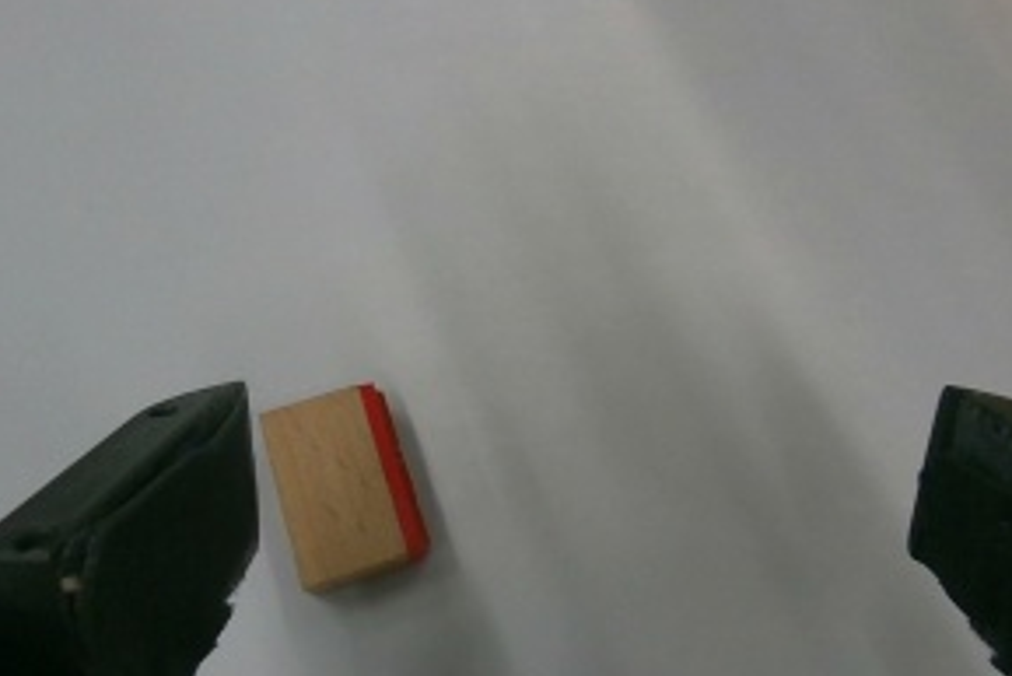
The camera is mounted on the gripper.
The small wooden block seen at (337, 492) is roughly 2.4 cm across.
The longest measurement of the small wooden block seen at (337, 492) is around 3.6 cm.
